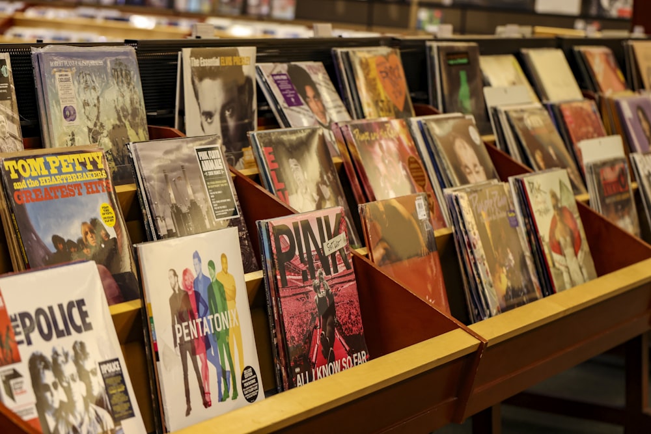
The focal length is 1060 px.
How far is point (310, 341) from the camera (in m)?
1.900
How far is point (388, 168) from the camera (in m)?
2.306
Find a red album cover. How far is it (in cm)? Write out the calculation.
Position in the image: (316, 294)
Edges: (307, 212), (327, 376)
Size in the image = √((327 - 307)² + (376 - 212)²) = 165 px
True size ≈ 30.0 cm
Depth = focal length × true size / size in the image = 1060 × 30.0 / 165 = 192.7 cm
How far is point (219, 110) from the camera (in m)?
2.191
